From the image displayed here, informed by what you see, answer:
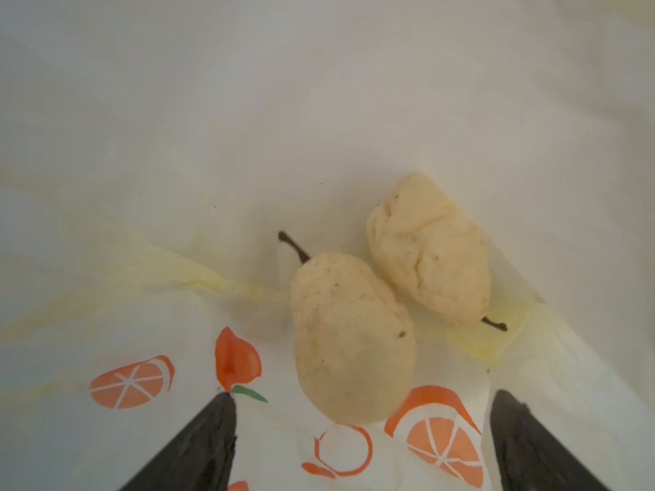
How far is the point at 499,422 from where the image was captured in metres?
0.087

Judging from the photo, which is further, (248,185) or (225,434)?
(248,185)

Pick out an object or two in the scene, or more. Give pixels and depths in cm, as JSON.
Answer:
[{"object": "pale-yellow plastic bag", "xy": [600, 156], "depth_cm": 19.2}]

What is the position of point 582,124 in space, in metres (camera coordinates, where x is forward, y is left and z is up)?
(0.193, -0.177, 0.079)

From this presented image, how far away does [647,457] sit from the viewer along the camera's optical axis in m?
0.197

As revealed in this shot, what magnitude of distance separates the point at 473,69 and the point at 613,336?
0.200 m

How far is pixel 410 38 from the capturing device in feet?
0.669

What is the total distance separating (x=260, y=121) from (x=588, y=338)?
0.267m

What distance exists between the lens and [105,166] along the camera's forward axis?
0.230m

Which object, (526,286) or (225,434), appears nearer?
(225,434)

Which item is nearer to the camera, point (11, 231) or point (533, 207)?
point (533, 207)

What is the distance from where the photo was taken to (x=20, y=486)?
9.63 inches

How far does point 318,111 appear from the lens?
213 millimetres

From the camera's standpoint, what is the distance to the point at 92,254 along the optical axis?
0.234m

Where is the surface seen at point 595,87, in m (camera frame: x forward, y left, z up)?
(0.191, -0.185, 0.102)

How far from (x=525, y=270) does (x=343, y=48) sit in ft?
0.626

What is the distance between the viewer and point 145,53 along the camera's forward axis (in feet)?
0.734

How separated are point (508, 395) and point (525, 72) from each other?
8.09 inches
